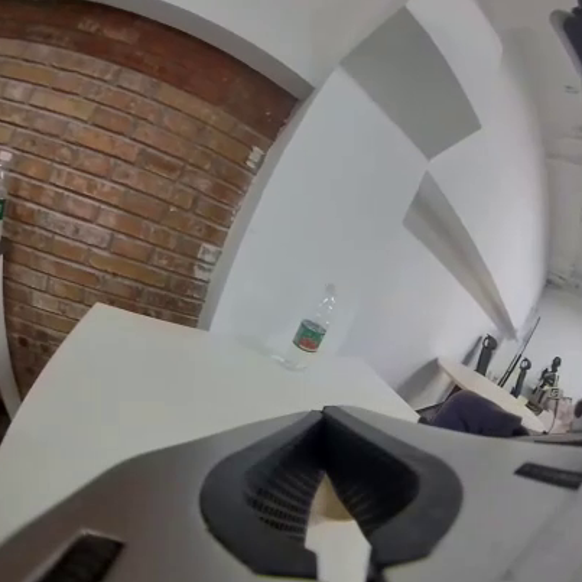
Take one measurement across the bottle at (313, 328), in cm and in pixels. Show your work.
True size: about 21.0 cm
Edge pixels: (291, 368), (335, 290)
Apparent size = sqrt((335 - 291)^2 + (368 - 290)^2) = 90 px
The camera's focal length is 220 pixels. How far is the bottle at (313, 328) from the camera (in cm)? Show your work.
Distance from the camera = focal length * true size / apparent size = 220 * 21.0 / 90 = 51.3 cm
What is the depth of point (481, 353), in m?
2.412
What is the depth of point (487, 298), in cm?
183.3
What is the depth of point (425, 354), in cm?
154.9
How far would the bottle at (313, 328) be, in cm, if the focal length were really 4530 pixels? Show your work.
Distance from the camera = focal length * true size / apparent size = 4530 * 21.0 / 90 = 1057.0 cm
